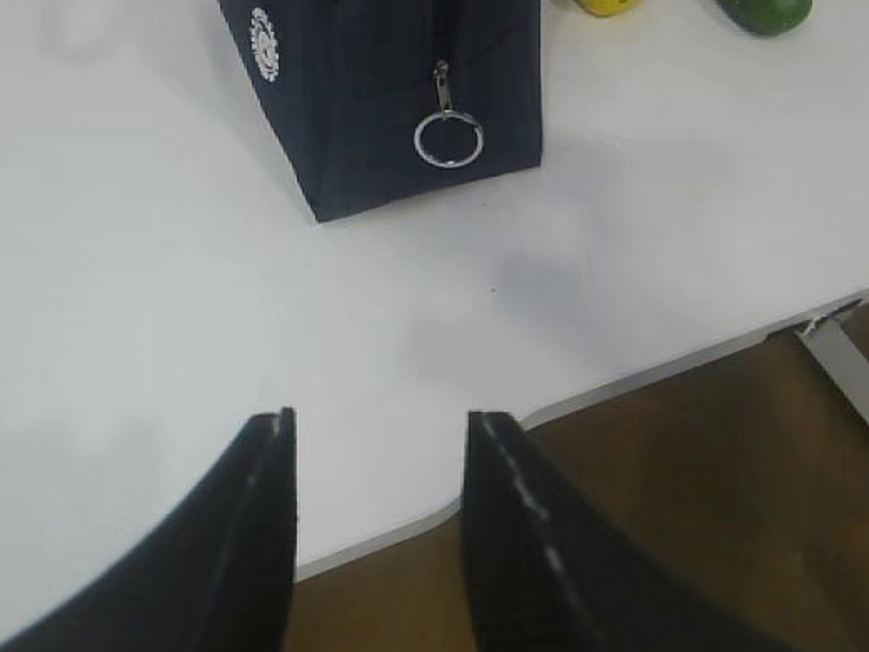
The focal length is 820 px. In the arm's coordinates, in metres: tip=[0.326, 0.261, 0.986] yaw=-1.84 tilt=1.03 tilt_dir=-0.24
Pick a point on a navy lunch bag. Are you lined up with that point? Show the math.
Navy lunch bag: pixel (374, 27)
Spot straight below the gripper: below the image
Offset right in the image: about -0.005 m
Offset up in the image: about 0.257 m
Image right, in the arm's axes = (cos(yaw), sin(yaw)) = (cos(-1.84), sin(-1.84)) = (-0.266, -0.964)
Image up, in the arm's axes = (-sin(yaw), cos(yaw)) = (0.964, -0.266)
Move = offset right * image right + offset up * image up = -0.005 * (-0.266, -0.964) + 0.257 * (0.964, -0.266) = (0.249, -0.064) m
Target = tip + move = (0.326, 0.261) + (0.249, -0.064) = (0.575, 0.197) m
Distance to move = sqrt(0.249^2 + (-0.064)^2) = 0.257 m
Lined up (within 0.02 m)? 0.257 >= 0.02, so no
